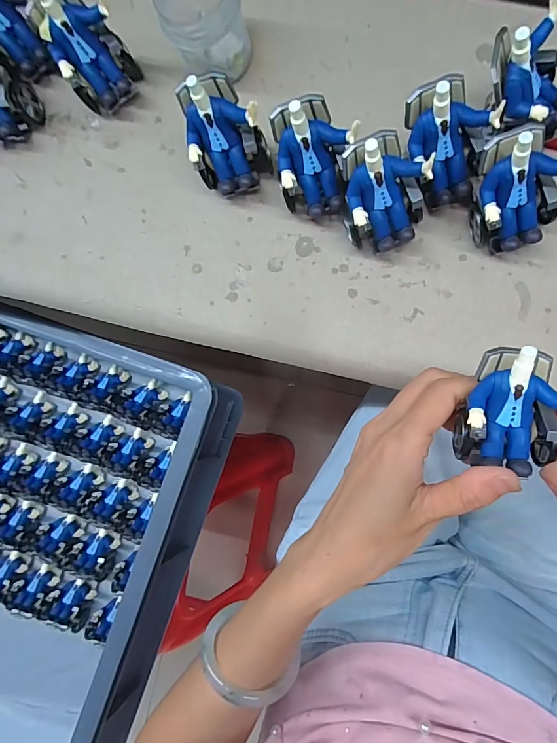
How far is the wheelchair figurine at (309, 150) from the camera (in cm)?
25.7
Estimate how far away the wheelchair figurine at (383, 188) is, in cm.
25.0
